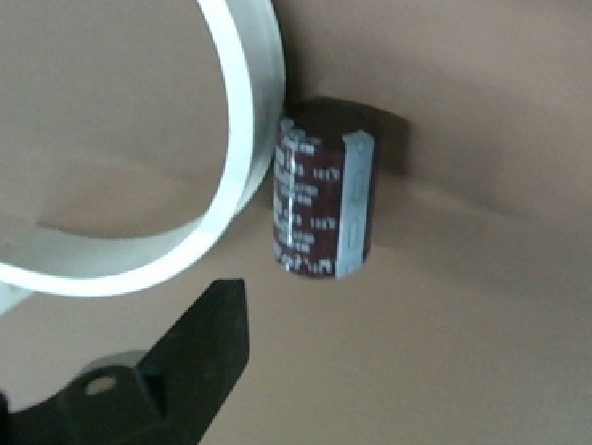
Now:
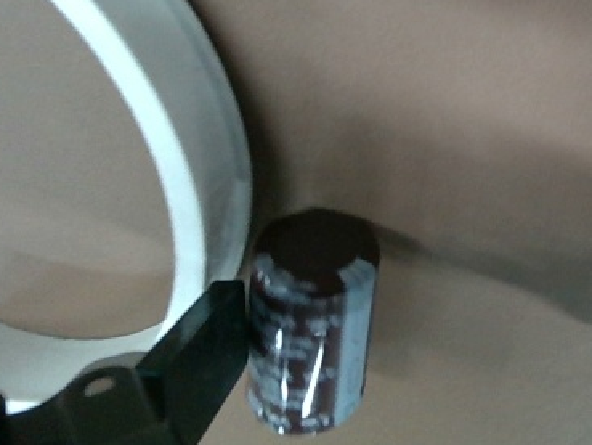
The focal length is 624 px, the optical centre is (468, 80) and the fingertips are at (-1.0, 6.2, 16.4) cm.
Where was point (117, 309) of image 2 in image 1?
[164, 209]
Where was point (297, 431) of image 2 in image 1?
[304, 272]
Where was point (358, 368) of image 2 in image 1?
[358, 230]
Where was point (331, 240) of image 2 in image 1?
[341, 115]
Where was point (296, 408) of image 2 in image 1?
[303, 250]
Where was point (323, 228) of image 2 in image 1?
[336, 109]
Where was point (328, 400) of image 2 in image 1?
[330, 248]
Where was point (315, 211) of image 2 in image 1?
[332, 100]
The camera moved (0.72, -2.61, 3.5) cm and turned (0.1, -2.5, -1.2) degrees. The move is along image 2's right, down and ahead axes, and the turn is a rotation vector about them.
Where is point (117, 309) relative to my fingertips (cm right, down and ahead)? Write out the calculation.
In image 1: (164, 209)
Lens distortion: small
With the camera's turn undone = (164, 209) rotated by (-0.1, 2.5, 1.2) degrees = (194, 202)
Parallax in y = 202 - 309 = -107 px
Pixels from centre = 202 - 80 = 122 px
Depth = (focal length * move down - pixels from centre * move ahead) / parallax = (624 * (-2.61) - 122 * 3.5) / (-107) = (-1628.64 - 427) / (-107) = -2055.64 / (-107) = 19.2 cm
Right of the camera = (x - centre x) * depth / focal length = (117 - 468) * 19.2 / 624 = -10.8 cm
Down from the camera = (y - centre y) * depth / focal length = (309 - 80) * 19.2 / 624 = 7.0 cm
From the fingertips = (right, down, depth) - fingertips = (-10.8, 7.0, 19.2) - (-1.0, 6.2, 16.4) = (-9.8, 0.8, 2.8) cm
Between the fingers? no
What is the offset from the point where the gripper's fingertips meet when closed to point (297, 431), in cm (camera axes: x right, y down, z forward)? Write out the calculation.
In image 1: (304, 272)
Lens distortion: small
With the camera's turn undone = (304, 272) rotated by (-0.1, 2.5, 1.2) degrees = (329, 268)
Parallax in y = 268 - 431 = -163 px
Pixels from centre = 268 - 80 = 188 px
Depth = (focal length * move down - pixels from centre * move ahead) / parallax = (624 * (-2.61) - 188 * 3.5) / (-163) = (-1628.64 - 658) / (-163) = -2286.64 / (-163) = 14.0 cm
Right of the camera = (x - centre x) * depth / focal length = (297 - 468) * 14.0 / 624 = -3.8 cm
Down from the camera = (y - centre y) * depth / focal length = (431 - 80) * 14.0 / 624 = 7.9 cm
From the fingertips = (right, down, depth) - fingertips = (-3.8, 7.9, 14.0) - (-1.0, 6.2, 16.4) = (-2.8, 1.7, -2.4) cm
Between the fingers? maybe
